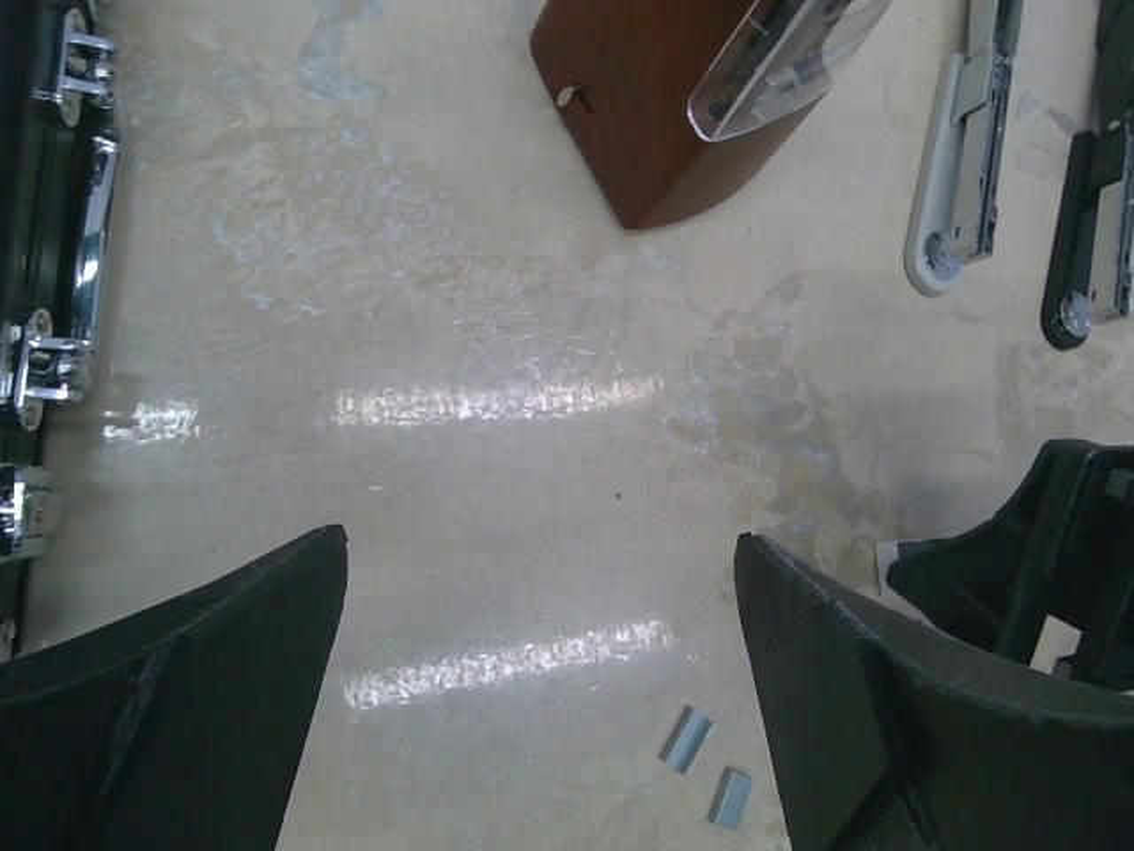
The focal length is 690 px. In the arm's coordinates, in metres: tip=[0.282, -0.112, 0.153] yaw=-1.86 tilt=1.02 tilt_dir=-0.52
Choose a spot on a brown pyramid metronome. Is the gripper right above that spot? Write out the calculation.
Brown pyramid metronome: at (679, 96)
Where the gripper would land: (432, 535)
Gap right in the picture: about 0.074 m
Gap up in the picture: about 0.163 m
Picture right, in the arm's axes = (cos(yaw), sin(yaw)) = (cos(-1.86), sin(-1.86)) = (-0.285, -0.958)
Picture up, in the arm's axes = (-sin(yaw), cos(yaw)) = (0.958, -0.285)
Move = gap right * picture right + gap up * picture up = 0.074 * (-0.285, -0.958) + 0.163 * (0.958, -0.285) = (0.135, -0.117) m
Target = tip + move = (0.282, -0.112) + (0.135, -0.117) = (0.417, -0.229) m
Distance to move = sqrt(0.135^2 + (-0.117)^2) = 0.179 m
Lined up (within 0.02 m)? 0.179 >= 0.02, so no
